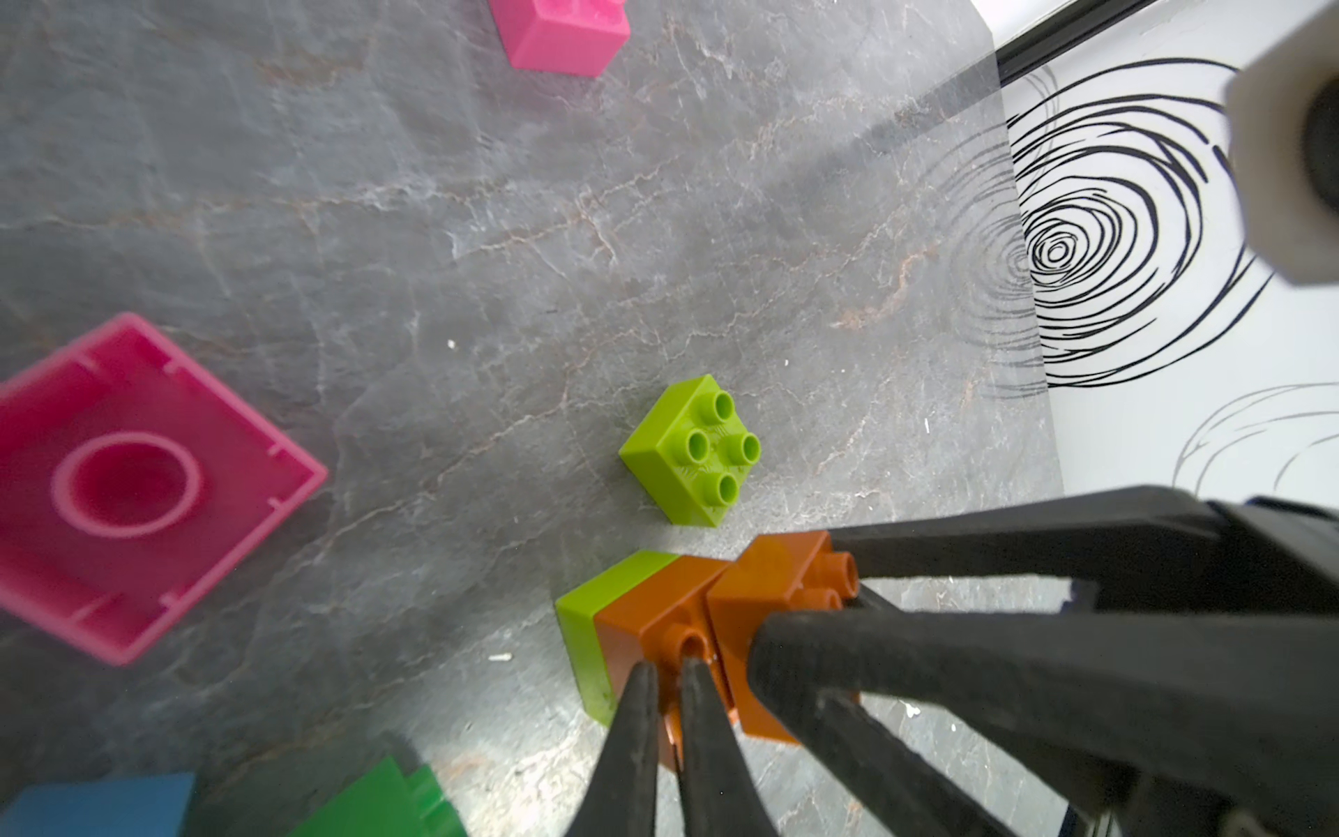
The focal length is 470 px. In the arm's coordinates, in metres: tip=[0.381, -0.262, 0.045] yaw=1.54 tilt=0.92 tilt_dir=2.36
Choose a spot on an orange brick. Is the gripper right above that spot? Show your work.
Orange brick: at (788, 573)
Where the gripper would land: (665, 686)
Error right in the image ≈ 0.019 m
Error up in the image ≈ 0.021 m
Image right, in the arm's axes = (cos(yaw), sin(yaw)) = (cos(1.54), sin(1.54)) = (0.031, 1.000)
Image up, in the arm's axes = (-sin(yaw), cos(yaw)) = (-1.000, 0.031)
Move = error right × image right + error up × image up = 0.019 × (0.031, 1.000) + 0.021 × (-1.000, 0.031) = (-0.020, 0.020) m
Goal = tip + move = (0.381, -0.262) + (-0.020, 0.020) = (0.361, -0.242) m
Distance to move = √((-0.020)² + 0.020²) = 0.028 m
Lined up (within 0.02 m)? 0.028 ≥ 0.02, so no
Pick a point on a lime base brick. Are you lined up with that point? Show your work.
Lime base brick: at (593, 597)
Where the gripper would land: (665, 686)
Error right in the image ≈ 0.001 m
Error up in the image ≈ 0.012 m
Image right, in the arm's axes = (cos(yaw), sin(yaw)) = (cos(1.54), sin(1.54)) = (0.031, 1.000)
Image up, in the arm's axes = (-sin(yaw), cos(yaw)) = (-1.000, 0.031)
Move = error right × image right + error up × image up = 0.001 × (0.031, 1.000) + 0.012 × (-1.000, 0.031) = (-0.012, 0.001) m
Goal = tip + move = (0.381, -0.262) + (-0.012, 0.001) = (0.369, -0.261) m
Distance to move = √((-0.012)² + 0.001²) = 0.012 m
Lined up (within 0.02 m)? 0.012 < 0.02, so yes
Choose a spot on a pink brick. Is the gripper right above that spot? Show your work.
Pink brick: at (150, 478)
Where the gripper would land: (665, 686)
Error right in the image ≈ -0.078 m
Error up in the image ≈ 0.038 m
Image right, in the arm's axes = (cos(yaw), sin(yaw)) = (cos(1.54), sin(1.54)) = (0.031, 1.000)
Image up, in the arm's axes = (-sin(yaw), cos(yaw)) = (-1.000, 0.031)
Move = error right × image right + error up × image up = -0.078 × (0.031, 1.000) + 0.038 × (-1.000, 0.031) = (-0.040, -0.077) m
Goal = tip + move = (0.381, -0.262) + (-0.040, -0.077) = (0.341, -0.339) m
Distance to move = √((-0.040)² + (-0.077)²) = 0.087 m
Lined up (within 0.02 m)? 0.087 ≥ 0.02, so no
